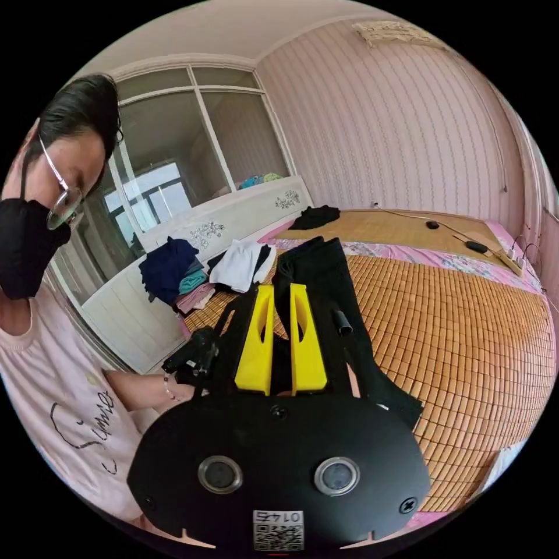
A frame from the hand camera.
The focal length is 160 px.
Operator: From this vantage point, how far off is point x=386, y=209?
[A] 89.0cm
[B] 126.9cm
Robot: B
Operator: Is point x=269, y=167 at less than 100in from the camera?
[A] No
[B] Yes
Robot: B
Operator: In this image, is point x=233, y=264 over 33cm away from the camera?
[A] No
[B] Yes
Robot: B
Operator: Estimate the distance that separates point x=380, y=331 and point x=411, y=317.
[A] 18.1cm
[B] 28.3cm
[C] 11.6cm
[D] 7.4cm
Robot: C
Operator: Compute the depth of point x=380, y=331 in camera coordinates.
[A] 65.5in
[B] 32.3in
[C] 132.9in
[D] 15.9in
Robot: D
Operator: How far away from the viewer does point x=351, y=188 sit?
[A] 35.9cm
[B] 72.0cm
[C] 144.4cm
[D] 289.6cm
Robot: C
